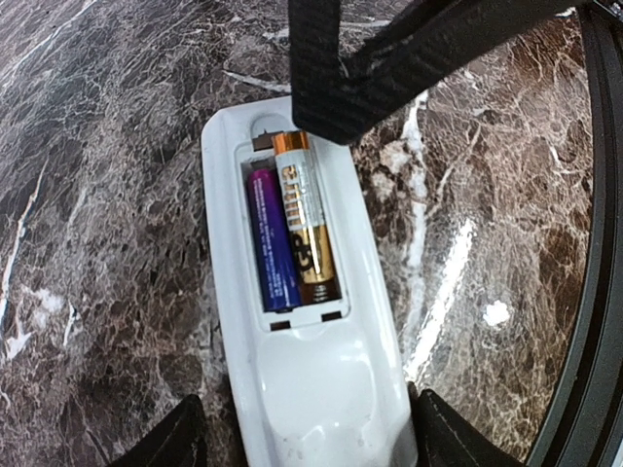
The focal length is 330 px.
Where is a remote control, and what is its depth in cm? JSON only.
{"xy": [316, 384], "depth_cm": 7.9}
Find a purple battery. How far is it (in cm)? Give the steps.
Location: (273, 238)
Endpoints: (261, 168), (283, 311)
Size in pixels = sqrt((283 - 261)^2 + (311 - 168)^2) = 145 px
Actual size ≈ 4.2 cm
Depth = focal length * actual size / size in pixels = 330 * 4.2 / 145 = 9.6 cm
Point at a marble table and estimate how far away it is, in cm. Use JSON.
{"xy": [97, 146], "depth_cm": 12.7}
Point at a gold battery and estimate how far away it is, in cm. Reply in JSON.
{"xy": [307, 224], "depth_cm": 9.1}
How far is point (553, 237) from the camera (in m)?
0.111
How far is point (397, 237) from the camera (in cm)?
11.2
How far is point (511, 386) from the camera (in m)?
0.095
